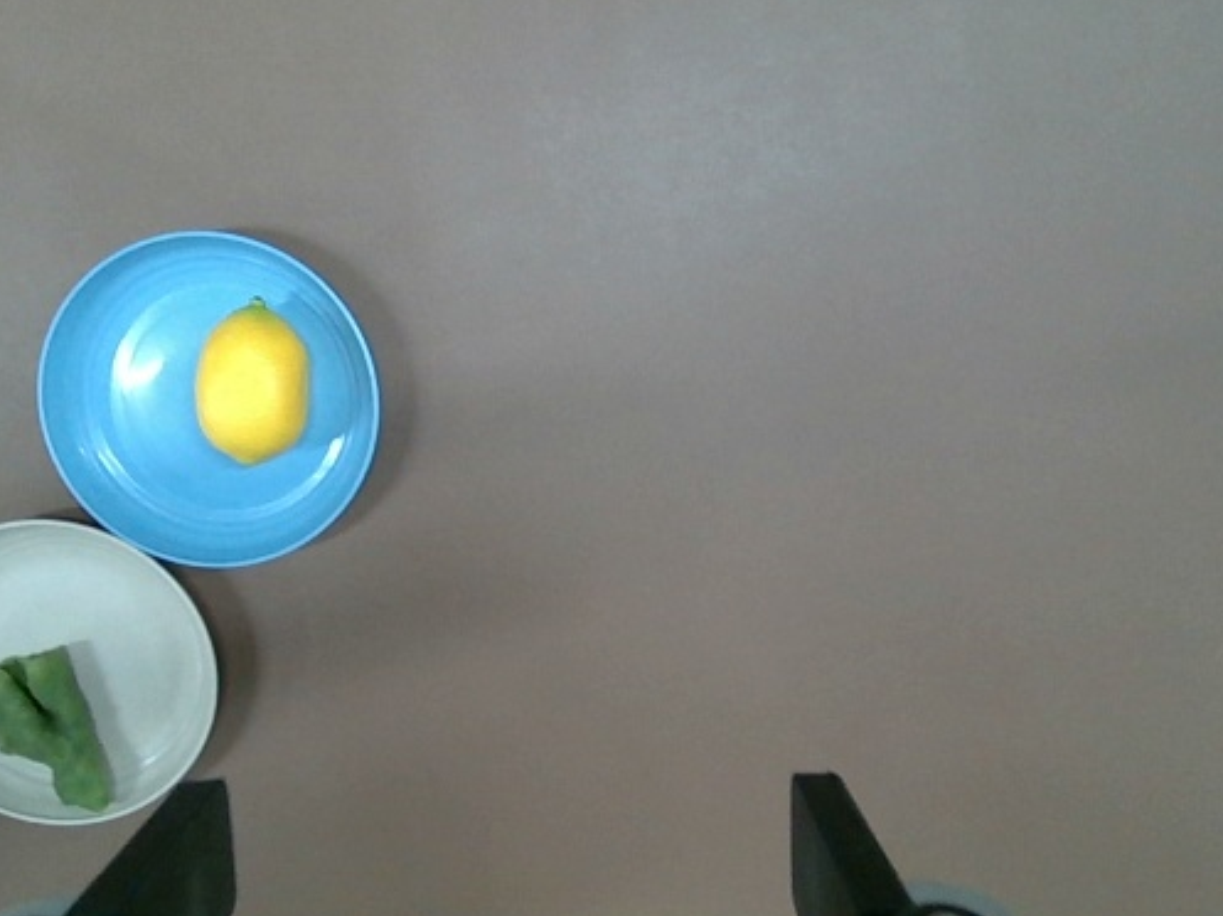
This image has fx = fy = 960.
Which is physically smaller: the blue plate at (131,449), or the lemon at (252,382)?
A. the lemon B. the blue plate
A
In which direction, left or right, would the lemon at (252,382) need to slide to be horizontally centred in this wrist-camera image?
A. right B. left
A
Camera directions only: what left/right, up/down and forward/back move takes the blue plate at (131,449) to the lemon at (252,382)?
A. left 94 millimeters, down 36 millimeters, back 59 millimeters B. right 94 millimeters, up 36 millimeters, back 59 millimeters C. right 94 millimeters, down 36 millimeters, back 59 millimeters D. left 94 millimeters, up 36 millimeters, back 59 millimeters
B
